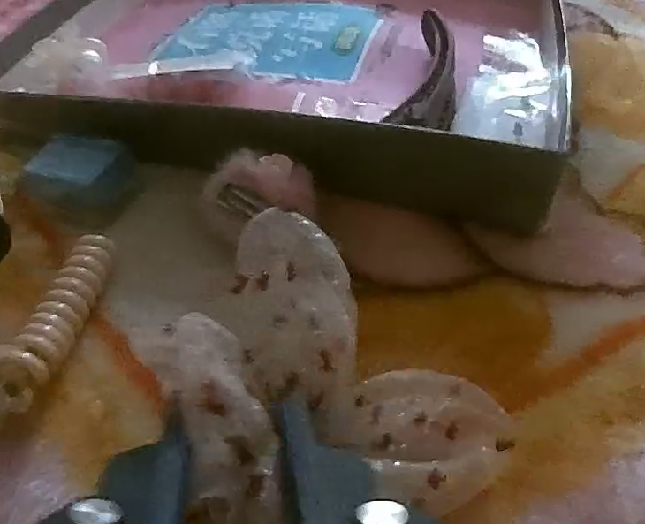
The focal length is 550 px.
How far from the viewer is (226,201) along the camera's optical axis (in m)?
0.181

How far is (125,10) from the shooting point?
35.0 cm

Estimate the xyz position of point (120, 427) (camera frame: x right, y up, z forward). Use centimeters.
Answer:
(-5.9, -4.9, 14.7)

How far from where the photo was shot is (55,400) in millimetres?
153

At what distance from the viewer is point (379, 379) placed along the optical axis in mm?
133

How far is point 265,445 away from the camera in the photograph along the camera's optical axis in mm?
109

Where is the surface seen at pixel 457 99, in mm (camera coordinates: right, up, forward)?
(64, 75, 240)

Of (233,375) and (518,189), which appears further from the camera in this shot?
(518,189)

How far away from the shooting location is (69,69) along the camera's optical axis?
0.265 meters

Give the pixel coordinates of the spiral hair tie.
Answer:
(56, 323)

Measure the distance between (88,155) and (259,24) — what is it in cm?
15.1

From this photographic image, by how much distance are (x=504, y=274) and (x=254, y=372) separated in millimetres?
100

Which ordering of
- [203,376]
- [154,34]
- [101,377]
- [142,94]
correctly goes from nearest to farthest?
1. [203,376]
2. [101,377]
3. [142,94]
4. [154,34]

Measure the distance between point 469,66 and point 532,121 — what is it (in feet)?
0.225

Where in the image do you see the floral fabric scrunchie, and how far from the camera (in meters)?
(295,332), 0.133 meters

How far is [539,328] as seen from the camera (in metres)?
0.167

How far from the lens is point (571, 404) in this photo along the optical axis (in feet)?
0.487

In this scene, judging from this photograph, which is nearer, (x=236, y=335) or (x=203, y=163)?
(x=236, y=335)

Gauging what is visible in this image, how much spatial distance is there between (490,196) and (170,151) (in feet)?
0.423
